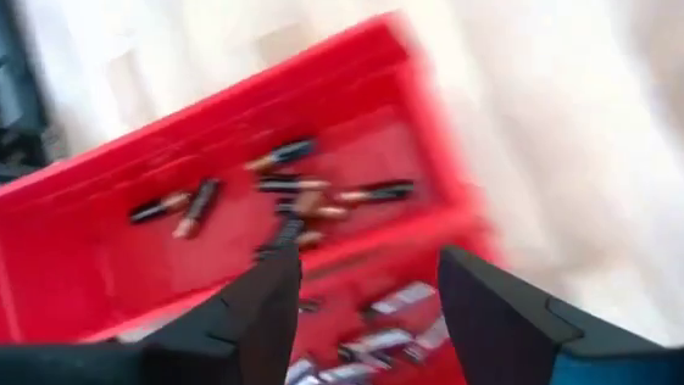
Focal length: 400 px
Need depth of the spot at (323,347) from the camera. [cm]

28

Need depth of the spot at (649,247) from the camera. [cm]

25

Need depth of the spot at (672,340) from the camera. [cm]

24

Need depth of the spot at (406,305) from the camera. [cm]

26

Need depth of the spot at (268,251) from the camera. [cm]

28

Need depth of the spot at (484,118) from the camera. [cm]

27

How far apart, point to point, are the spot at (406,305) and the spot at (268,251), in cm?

10

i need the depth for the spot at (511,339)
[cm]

7

